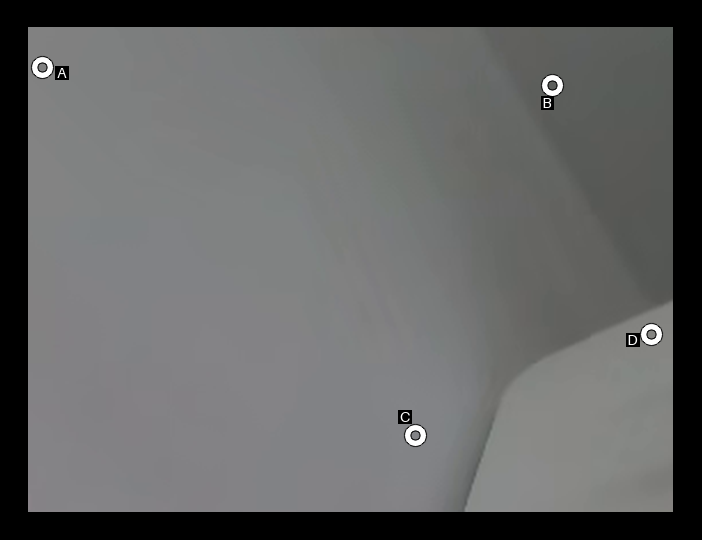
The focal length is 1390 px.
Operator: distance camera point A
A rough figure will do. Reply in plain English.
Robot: Close to 53 centimeters.
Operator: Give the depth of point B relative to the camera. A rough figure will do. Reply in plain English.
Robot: 91 centimeters, roughly.
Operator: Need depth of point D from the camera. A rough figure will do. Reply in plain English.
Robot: Its depth is about 74 centimeters.
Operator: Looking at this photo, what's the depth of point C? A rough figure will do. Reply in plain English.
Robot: Depth: 69 centimeters.
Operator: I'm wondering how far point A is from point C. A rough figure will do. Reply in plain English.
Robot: approx 27 centimeters
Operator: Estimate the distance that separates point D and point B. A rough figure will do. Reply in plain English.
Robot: About 23 centimeters, straight-line.
